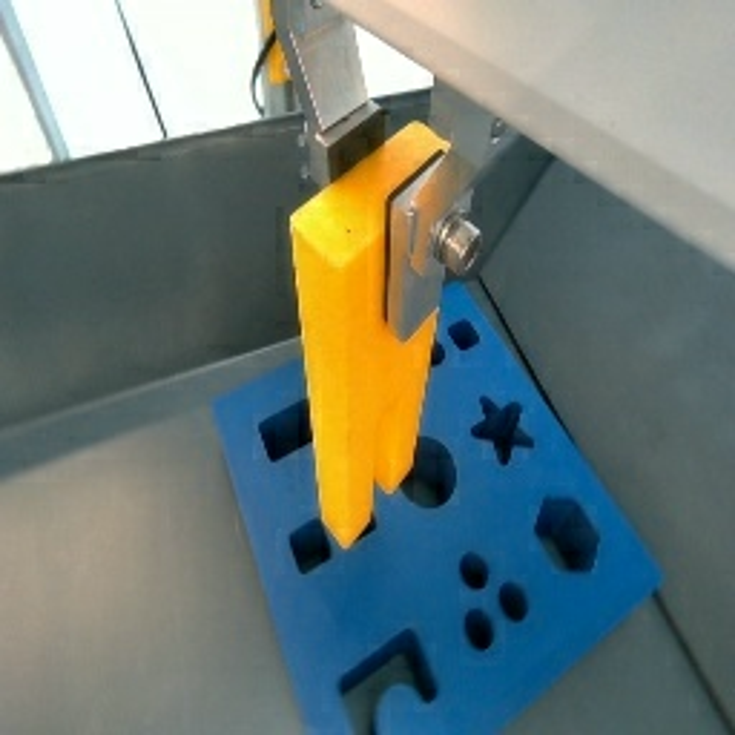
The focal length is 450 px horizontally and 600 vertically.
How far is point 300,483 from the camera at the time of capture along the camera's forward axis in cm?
30.5

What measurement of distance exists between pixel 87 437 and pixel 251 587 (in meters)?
0.174

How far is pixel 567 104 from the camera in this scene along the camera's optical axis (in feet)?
0.213

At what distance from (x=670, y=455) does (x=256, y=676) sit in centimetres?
31.8

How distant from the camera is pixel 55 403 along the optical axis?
37.6 cm

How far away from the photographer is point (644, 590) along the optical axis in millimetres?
278

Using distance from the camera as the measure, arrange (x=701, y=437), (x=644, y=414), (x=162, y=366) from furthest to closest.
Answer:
(x=162, y=366) > (x=644, y=414) > (x=701, y=437)

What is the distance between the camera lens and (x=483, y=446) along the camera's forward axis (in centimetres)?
32.4

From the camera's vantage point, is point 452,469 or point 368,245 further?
point 452,469

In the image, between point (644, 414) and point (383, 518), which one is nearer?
point (383, 518)

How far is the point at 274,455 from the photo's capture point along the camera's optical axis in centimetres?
35.5

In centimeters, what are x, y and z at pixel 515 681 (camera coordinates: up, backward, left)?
(-13.4, -25.2, -8.9)

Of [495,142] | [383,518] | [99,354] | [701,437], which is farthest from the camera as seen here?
[99,354]

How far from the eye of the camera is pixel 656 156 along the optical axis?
6.0 centimetres

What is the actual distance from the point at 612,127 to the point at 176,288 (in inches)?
14.25

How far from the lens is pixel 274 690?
0.289m

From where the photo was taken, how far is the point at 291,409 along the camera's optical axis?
1.106 feet

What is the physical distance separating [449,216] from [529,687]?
0.225 m

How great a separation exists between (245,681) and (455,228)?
0.272 m

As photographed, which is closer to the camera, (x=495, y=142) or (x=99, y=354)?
(x=495, y=142)

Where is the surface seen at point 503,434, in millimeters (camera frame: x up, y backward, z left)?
(-41, -359, -116)

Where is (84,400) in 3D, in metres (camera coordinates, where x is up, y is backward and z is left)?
(-0.022, -0.384, 0.237)

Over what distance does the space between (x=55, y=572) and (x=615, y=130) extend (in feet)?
1.262
